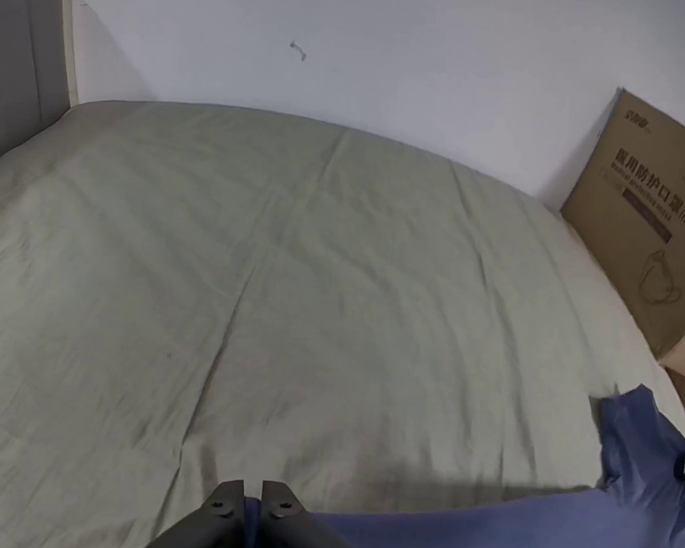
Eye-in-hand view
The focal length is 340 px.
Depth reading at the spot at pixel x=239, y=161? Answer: 51.2 centimetres.
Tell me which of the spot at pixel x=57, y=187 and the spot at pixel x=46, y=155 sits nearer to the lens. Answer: The spot at pixel x=57, y=187.
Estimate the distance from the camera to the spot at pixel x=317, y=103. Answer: 82.2 centimetres.
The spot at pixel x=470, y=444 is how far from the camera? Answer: 25.4 centimetres.
